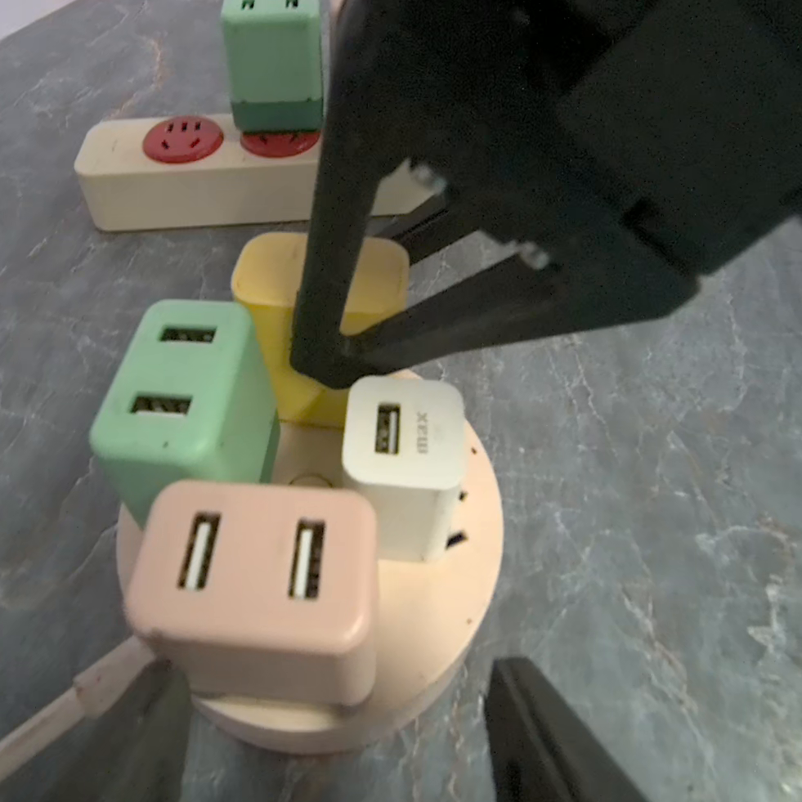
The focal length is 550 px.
Operator: Compute the up-down displacement of the small white plug at <405, 442> from the gripper's pointing axis in the end effector's frame.
Options: down: 1.1 inches | up: 1.1 inches
Robot: up: 1.1 inches
Operator: Compute the up-down displacement of the yellow plug at <268, 269> from the gripper's pointing axis in the end effector's frame.
Options: up: 2.0 inches | down: 2.0 inches
Robot: up: 2.0 inches
Operator: Compute the up-down displacement of the green plug at <186, 415> from the gripper's pointing axis in the end effector's frame.
Options: down: 1.5 inches | up: 1.5 inches
Robot: up: 1.5 inches
Operator: Do I correct left or right to get aligned with the green plug at <186, 415>?
Options: left | right
Robot: left
Operator: I'm aiming for the small white plug at <405, 442>: left or right from here?
Options: right | left
Robot: right
Operator: Is the yellow plug at <268, 269> left or right of the gripper, and by how much in inches?
Robot: left: 0.5 inches
Operator: distance camera the green plug at <186, 415>
Options: 1.4 inches | 6.5 inches | 2.4 inches | 3.9 inches
Robot: 3.9 inches
